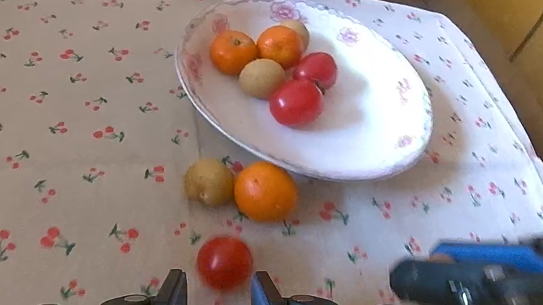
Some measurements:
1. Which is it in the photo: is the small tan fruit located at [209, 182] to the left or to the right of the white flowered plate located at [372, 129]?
left
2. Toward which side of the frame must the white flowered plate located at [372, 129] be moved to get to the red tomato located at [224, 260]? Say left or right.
left
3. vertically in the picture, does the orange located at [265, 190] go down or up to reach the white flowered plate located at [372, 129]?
up
